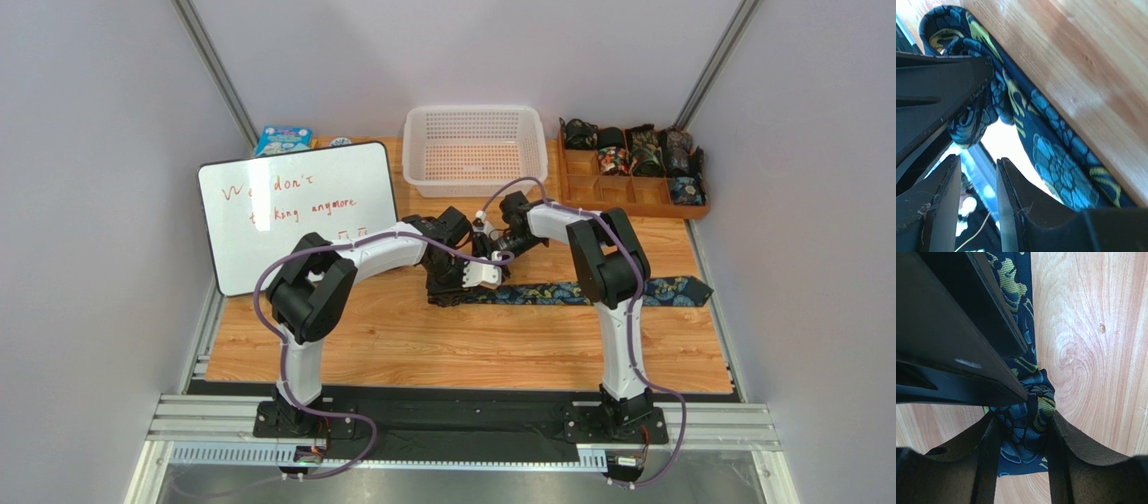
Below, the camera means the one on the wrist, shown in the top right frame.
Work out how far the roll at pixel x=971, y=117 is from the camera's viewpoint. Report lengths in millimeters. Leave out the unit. 151
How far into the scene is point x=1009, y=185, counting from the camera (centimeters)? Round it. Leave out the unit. 10
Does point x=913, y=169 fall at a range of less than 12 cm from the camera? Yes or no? no
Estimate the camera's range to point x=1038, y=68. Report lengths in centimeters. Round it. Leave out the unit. 12
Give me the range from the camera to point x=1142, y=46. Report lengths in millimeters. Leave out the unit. 73
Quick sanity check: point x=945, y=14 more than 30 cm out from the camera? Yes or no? no
